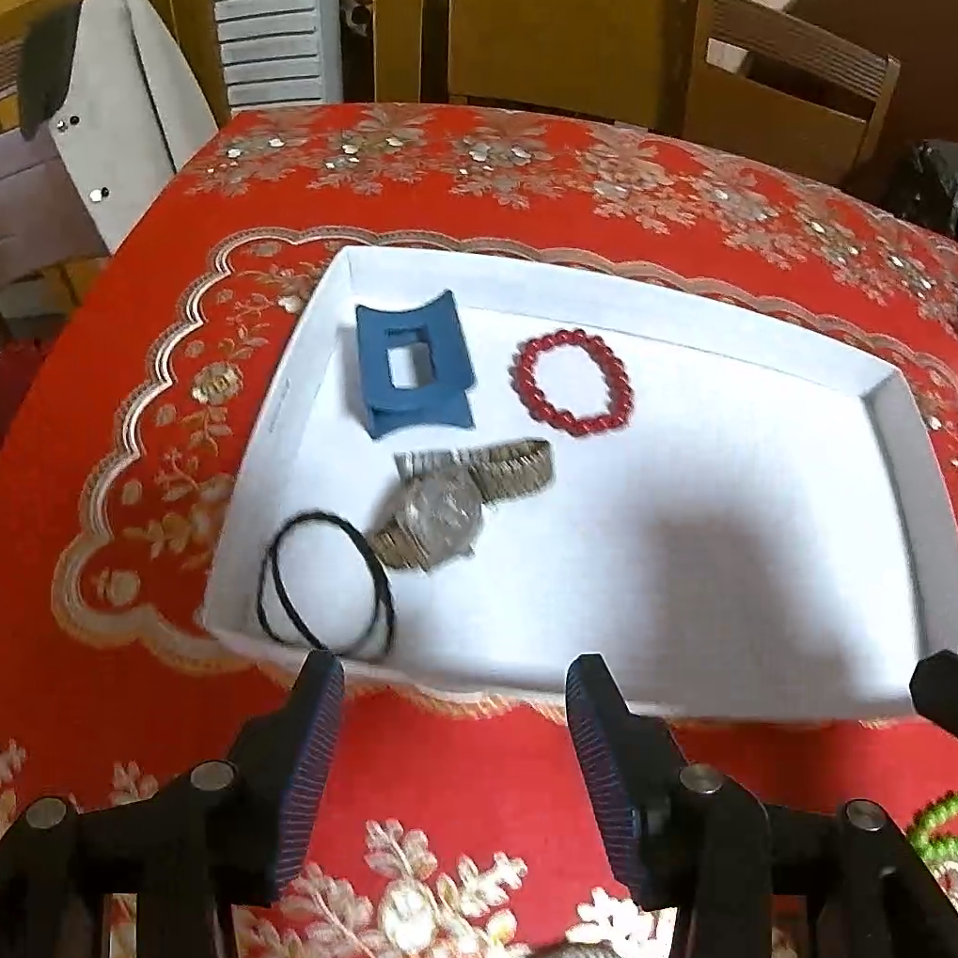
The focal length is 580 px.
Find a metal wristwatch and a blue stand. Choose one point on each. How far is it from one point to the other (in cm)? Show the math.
Metal wristwatch: pixel (447, 488), depth ~ 21.9 cm
Blue stand: pixel (441, 402), depth ~ 23.7 cm
Difference across the image ~ 3.7 cm
Depth difference = 23.7 - 21.9 = 1.8 cm
Distance = sqrt(difference across the image**2 + depth difference**2) = sqrt(3.7**2 + 1.8**2) = 4.1 cm
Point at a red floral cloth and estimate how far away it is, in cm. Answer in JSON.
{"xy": [75, 674], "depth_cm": 20.1}
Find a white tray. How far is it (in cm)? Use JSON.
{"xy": [754, 551], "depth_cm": 24.1}
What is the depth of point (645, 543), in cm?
24.0
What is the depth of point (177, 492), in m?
0.242
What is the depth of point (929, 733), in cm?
20.3
